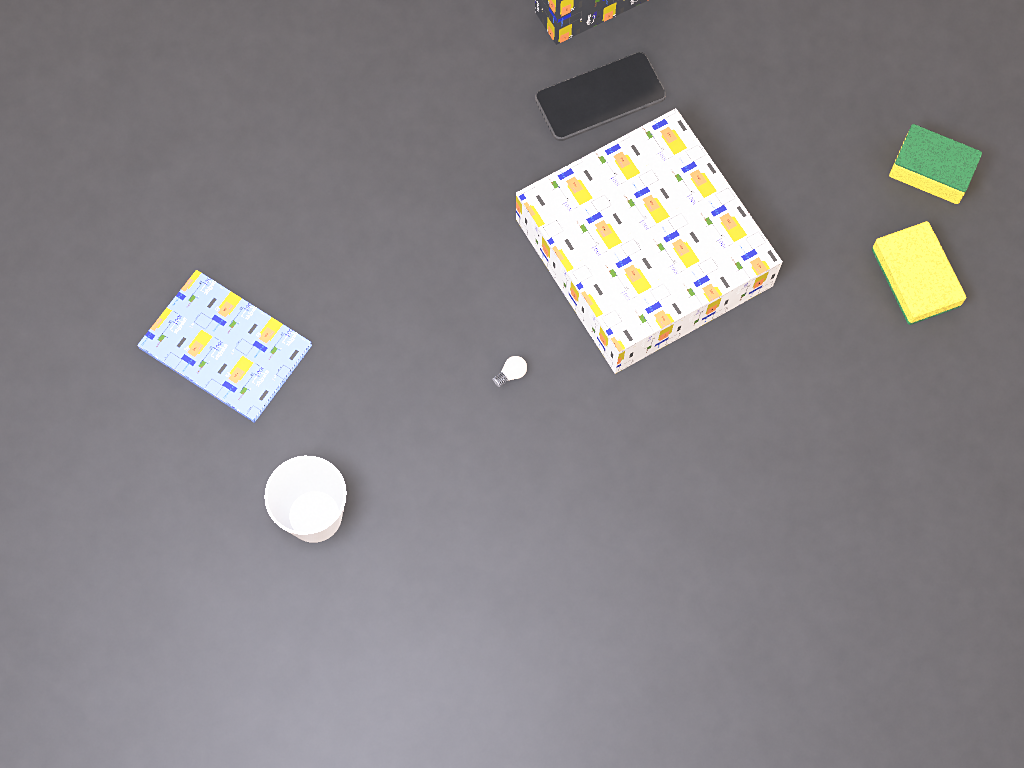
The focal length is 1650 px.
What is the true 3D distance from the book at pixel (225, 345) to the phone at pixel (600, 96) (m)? 0.57 m.
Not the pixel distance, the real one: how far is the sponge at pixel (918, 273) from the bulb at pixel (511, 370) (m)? 0.51 m.
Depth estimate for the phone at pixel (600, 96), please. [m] 2.10 m.
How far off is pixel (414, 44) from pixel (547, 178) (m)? 0.30 m.
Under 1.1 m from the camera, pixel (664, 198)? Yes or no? No.
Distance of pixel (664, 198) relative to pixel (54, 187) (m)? 0.76 m.
